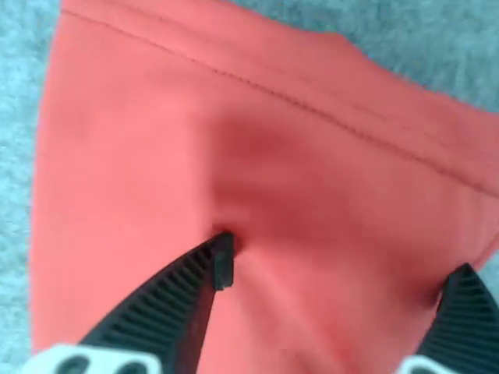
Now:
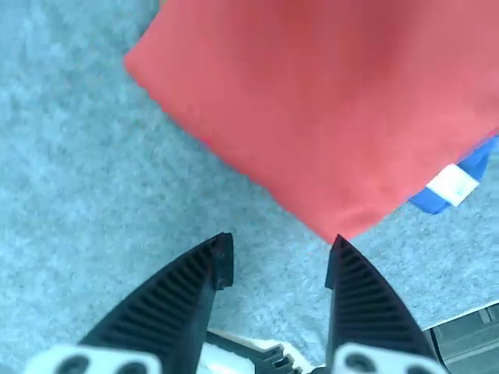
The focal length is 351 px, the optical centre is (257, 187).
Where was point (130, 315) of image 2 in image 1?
on the gripper
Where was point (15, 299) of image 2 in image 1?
out of view
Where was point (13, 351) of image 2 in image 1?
out of view
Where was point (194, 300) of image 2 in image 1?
on the gripper
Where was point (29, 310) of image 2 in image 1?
out of view
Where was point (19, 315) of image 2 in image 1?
out of view
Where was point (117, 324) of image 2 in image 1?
on the gripper
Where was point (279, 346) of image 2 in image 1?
out of view
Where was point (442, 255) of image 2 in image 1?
out of view
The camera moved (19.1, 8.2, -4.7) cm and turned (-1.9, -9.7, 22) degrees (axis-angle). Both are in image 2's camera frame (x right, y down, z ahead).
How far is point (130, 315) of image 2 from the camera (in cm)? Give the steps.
Match in image 1: it moves with the camera, so can't triangulate
Depth by eye: about 8.8 cm
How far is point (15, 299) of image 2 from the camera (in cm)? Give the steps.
Match in image 1: out of view, so can't triangulate
Depth by eye: about 26.1 cm
